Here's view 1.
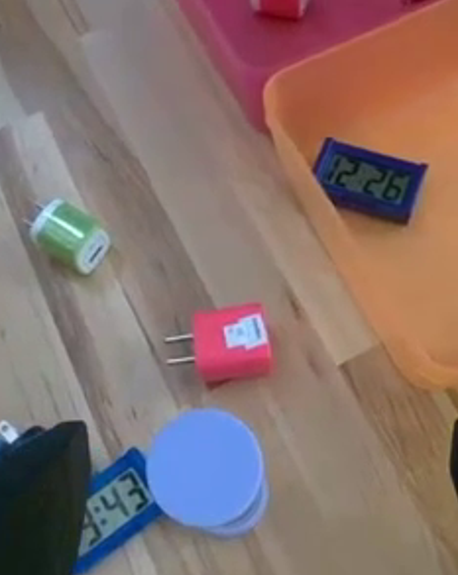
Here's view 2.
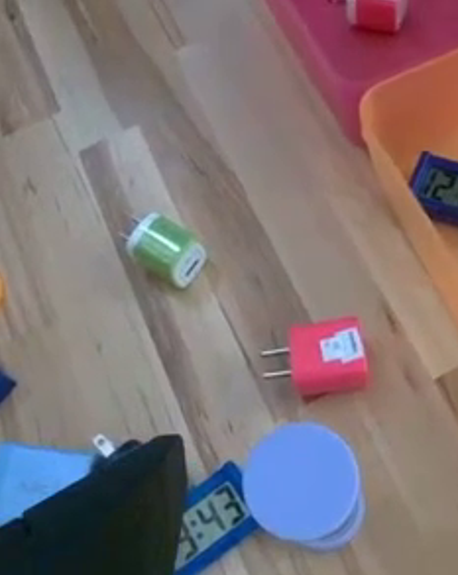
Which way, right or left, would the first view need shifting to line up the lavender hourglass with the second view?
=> Right
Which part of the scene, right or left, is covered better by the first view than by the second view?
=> Right
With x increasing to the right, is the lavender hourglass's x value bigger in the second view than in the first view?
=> Yes
